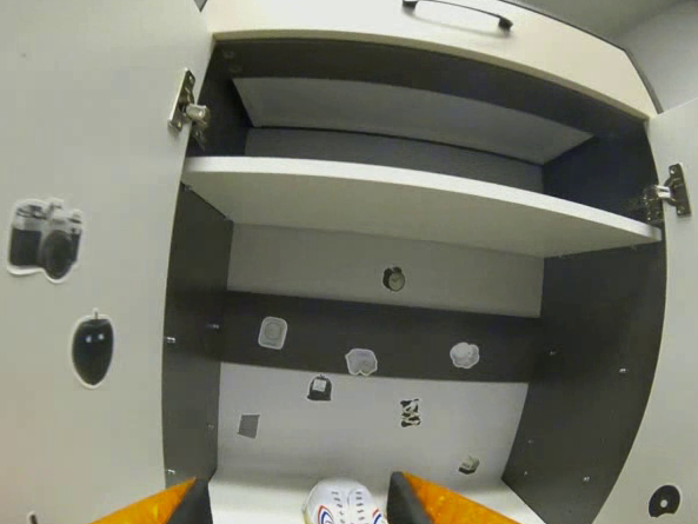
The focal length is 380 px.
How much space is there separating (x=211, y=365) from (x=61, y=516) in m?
0.364

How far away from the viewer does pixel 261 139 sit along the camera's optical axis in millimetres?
558

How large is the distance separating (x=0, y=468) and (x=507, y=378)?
65.3 cm

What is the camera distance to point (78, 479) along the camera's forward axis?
134mm

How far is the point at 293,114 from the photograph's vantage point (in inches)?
20.46

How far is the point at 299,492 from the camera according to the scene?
469 mm

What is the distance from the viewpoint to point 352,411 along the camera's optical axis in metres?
0.545

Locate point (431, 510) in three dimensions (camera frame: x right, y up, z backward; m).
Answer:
(0.033, -0.097, -0.103)

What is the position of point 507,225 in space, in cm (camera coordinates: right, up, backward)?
(19.1, 5.4, -42.5)

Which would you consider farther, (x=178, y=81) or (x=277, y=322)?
(x=277, y=322)

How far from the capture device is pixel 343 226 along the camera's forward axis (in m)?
0.535

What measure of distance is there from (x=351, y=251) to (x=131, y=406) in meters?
0.404

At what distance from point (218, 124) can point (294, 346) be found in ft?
1.206

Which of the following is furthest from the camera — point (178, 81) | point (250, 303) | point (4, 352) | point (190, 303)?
point (250, 303)

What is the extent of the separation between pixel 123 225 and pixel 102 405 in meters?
0.127

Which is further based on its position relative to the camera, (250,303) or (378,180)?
(250,303)

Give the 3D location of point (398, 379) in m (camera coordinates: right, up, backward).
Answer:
(0.081, -0.204, -0.554)

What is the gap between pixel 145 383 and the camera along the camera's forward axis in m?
0.234

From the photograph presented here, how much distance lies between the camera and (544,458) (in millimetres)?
451

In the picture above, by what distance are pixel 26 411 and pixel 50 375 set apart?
26 mm

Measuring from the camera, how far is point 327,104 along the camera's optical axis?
1.580 ft

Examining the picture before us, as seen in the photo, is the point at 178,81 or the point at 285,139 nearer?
the point at 178,81

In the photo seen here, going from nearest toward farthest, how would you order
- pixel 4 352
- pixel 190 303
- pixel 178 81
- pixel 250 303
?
1. pixel 4 352
2. pixel 178 81
3. pixel 190 303
4. pixel 250 303
